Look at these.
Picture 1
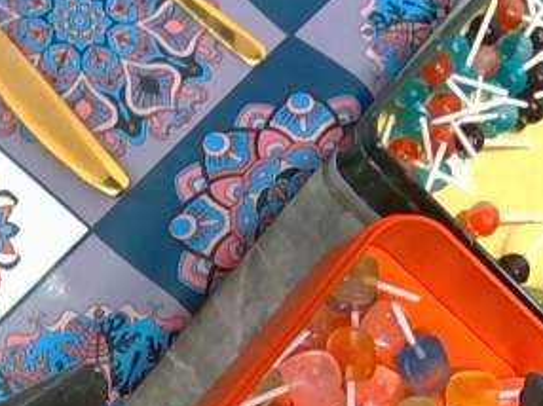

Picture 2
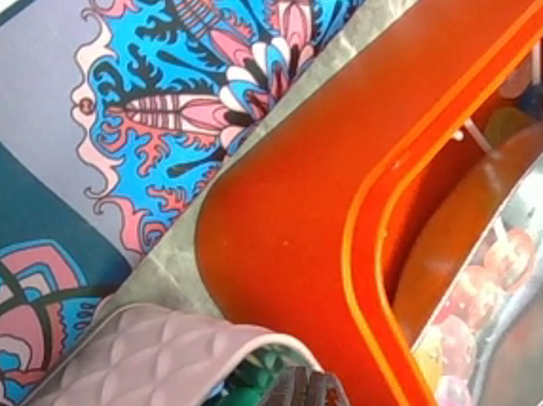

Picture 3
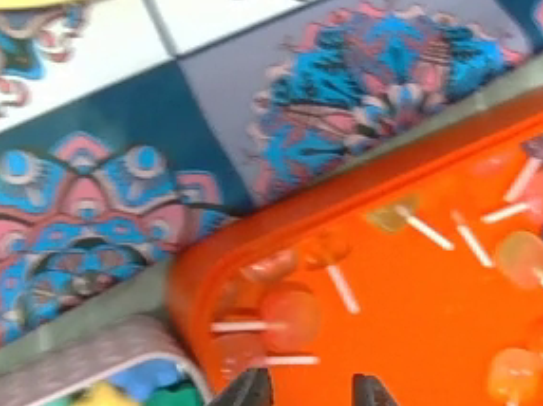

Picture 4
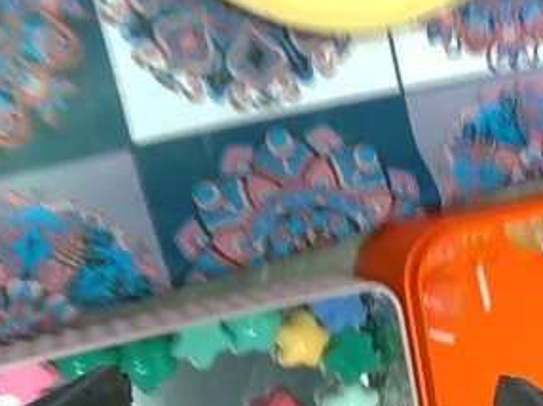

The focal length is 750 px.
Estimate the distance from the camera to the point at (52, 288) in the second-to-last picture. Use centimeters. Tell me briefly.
I'd say 23.1 cm.

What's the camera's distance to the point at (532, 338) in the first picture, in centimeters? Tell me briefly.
27.1 cm from the camera.

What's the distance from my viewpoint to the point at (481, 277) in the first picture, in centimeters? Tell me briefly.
Maybe 26.3 cm.

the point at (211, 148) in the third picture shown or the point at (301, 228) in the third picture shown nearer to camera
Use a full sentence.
The point at (301, 228) in the third picture shown is nearer.

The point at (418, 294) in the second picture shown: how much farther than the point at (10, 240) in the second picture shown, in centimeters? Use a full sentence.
The point at (418, 294) in the second picture shown is 5.6 cm farther back.

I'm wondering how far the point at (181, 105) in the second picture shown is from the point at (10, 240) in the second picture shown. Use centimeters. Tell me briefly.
My estimate is 5.0 cm.

